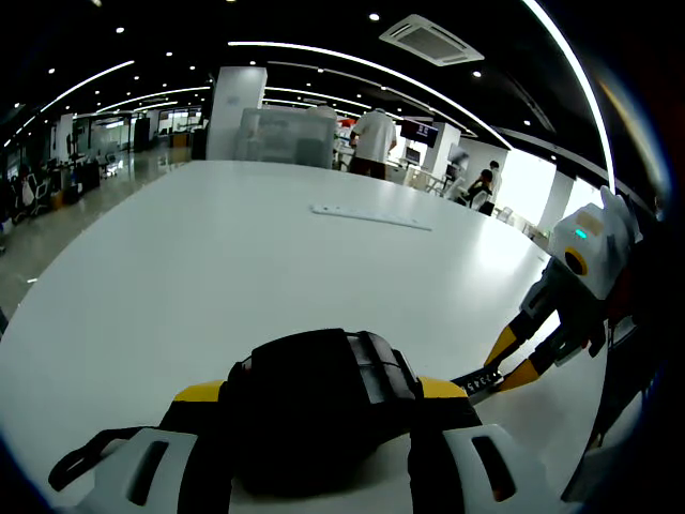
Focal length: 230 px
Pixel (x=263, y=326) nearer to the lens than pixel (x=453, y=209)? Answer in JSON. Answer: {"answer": true}
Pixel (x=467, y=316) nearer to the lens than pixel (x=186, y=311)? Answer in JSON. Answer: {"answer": false}
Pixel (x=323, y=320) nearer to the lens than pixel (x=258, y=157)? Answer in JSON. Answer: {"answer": true}
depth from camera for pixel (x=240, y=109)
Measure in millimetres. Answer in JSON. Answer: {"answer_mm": 3754}
